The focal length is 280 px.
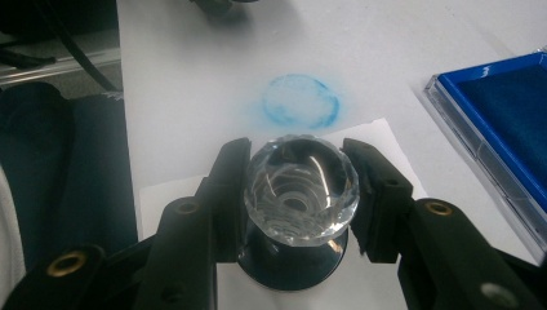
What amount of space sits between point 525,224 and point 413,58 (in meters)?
0.125

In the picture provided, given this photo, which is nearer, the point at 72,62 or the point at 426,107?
the point at 426,107

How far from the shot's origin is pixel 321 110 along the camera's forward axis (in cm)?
17.7

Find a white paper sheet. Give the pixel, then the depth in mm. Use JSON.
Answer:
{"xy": [387, 132], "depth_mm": 170}

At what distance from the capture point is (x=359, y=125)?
17.1cm

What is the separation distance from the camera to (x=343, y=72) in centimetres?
19.4

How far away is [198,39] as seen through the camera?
0.206 metres

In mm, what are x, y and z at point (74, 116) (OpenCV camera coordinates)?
(-150, -29, 210)

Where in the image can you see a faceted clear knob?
[301,186]

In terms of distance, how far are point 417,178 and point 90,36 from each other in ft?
4.307

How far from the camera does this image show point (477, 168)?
0.159 metres

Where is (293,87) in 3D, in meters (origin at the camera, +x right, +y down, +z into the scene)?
(0.014, -0.045, 0.186)

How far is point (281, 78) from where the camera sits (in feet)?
0.621

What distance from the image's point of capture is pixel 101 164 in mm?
182

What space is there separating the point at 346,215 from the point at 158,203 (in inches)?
4.04

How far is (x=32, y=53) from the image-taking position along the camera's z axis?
1068 mm

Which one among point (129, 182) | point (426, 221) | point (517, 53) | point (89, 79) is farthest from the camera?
point (89, 79)

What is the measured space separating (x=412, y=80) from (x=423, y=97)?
0.61 inches

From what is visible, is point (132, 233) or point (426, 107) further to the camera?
point (426, 107)
